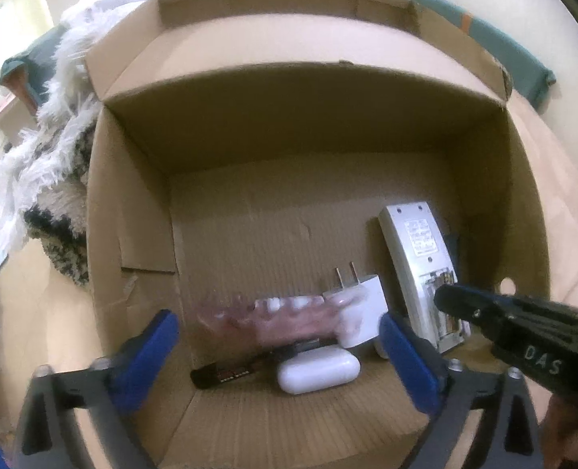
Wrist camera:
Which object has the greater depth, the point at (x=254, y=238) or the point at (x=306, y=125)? the point at (x=254, y=238)
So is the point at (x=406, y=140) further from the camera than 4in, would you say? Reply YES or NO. YES
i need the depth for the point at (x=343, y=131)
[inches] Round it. 7in
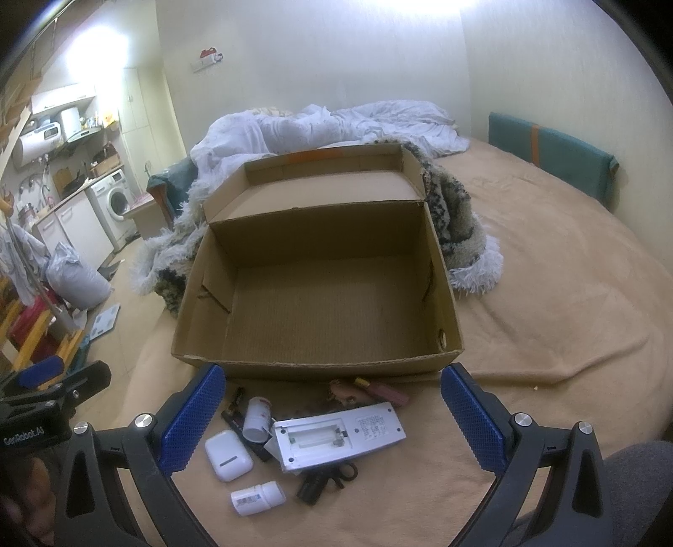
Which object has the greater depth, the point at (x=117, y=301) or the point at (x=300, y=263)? the point at (x=117, y=301)
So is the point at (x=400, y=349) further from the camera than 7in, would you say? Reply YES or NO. YES
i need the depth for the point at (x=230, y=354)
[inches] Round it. 13in
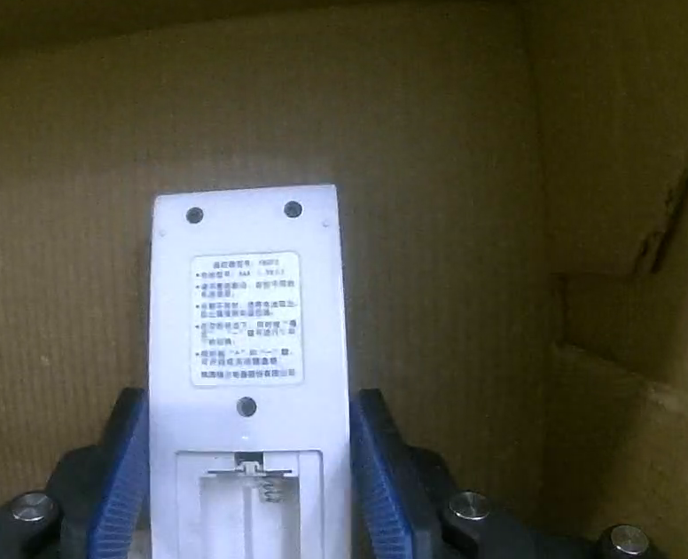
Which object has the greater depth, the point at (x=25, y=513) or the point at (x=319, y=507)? the point at (x=319, y=507)
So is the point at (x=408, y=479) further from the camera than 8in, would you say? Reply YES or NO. NO
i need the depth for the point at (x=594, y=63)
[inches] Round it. 4in
